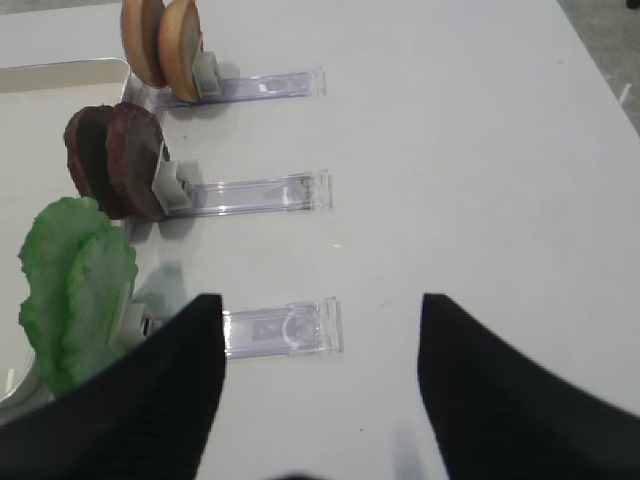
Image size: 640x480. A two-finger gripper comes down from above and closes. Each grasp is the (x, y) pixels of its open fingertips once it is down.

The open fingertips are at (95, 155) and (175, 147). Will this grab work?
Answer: Yes

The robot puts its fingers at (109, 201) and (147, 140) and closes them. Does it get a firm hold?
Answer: No

